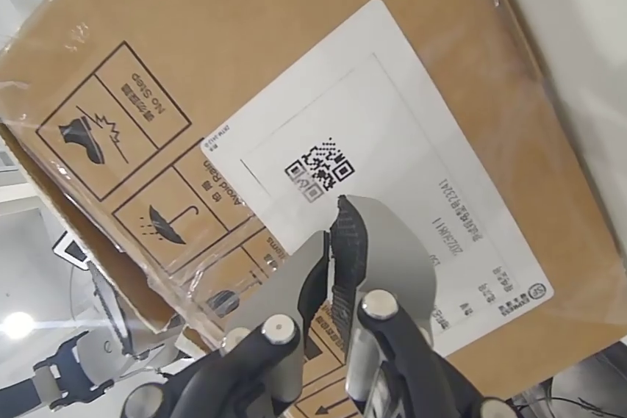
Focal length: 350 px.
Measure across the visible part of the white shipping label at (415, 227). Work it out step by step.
True size ≈ 13.3 cm
Edges: (287, 70), (497, 327)
Apparent size = √((497 - 287)² + (327 - 70)²) = 332 px
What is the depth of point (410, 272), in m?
0.103
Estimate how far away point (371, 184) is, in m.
0.130
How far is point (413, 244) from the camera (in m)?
0.108
